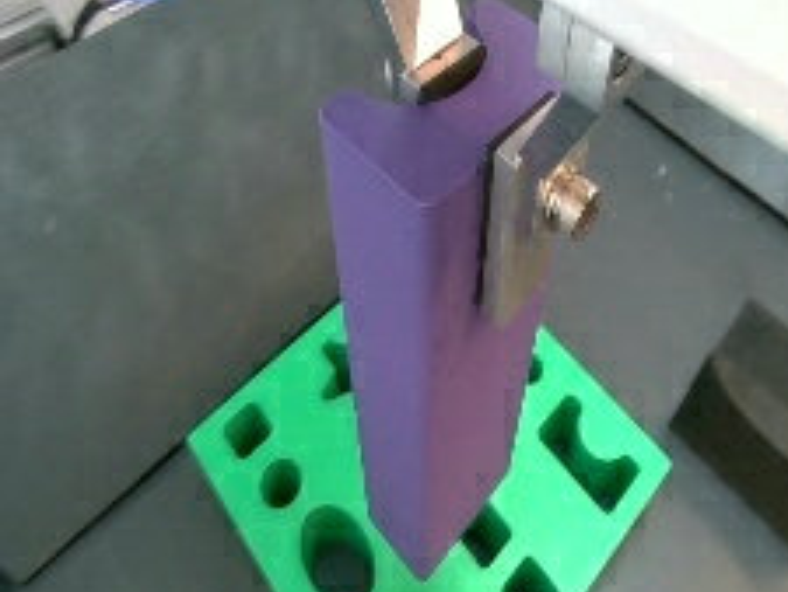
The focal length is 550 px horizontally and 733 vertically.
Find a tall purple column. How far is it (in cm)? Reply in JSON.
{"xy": [436, 387], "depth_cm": 15.5}
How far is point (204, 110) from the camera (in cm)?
40.0
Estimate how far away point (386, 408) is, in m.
0.175
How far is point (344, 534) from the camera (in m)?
0.367
